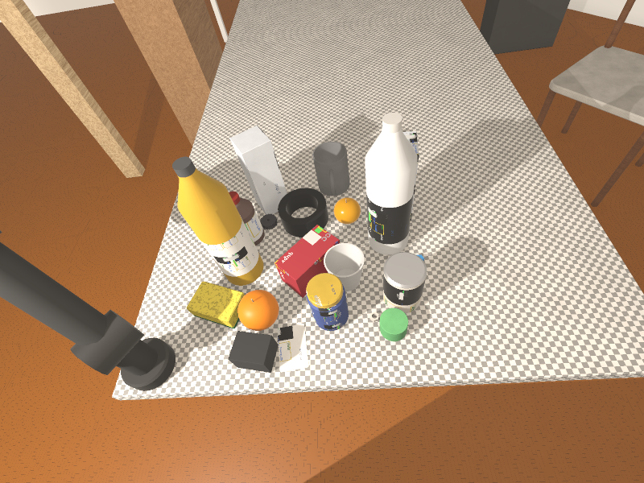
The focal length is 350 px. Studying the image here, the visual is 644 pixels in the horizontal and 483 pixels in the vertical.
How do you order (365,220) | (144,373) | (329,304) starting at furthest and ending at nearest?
(365,220)
(144,373)
(329,304)

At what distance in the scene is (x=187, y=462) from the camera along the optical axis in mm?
1219

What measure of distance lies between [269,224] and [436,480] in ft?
3.194

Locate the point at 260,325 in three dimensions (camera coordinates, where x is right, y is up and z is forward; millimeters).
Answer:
(-115, -157, 645)

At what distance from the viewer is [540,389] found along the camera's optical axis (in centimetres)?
120.6

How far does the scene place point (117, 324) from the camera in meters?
0.546

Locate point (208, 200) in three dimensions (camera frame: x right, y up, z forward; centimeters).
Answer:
(-18.5, 6.7, 56.3)

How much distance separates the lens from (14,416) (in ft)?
4.586

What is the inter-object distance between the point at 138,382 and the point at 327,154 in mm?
631

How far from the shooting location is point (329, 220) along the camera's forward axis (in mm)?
830

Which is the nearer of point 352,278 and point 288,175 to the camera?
point 352,278

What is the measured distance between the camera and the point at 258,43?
4.735ft

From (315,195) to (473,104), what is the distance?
0.580 m

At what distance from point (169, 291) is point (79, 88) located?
5.138ft

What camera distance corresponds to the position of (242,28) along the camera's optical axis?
5.082 feet

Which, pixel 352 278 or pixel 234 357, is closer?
pixel 234 357

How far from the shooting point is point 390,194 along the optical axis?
0.600 metres

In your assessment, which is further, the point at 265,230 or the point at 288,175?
the point at 288,175

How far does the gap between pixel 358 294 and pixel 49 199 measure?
2.355 meters

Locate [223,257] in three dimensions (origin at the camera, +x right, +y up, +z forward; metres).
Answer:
(-0.189, -0.030, 0.665)

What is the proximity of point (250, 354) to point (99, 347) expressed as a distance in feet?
0.762

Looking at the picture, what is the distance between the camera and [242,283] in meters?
0.750

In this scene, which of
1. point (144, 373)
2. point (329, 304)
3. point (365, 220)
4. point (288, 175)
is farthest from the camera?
point (288, 175)
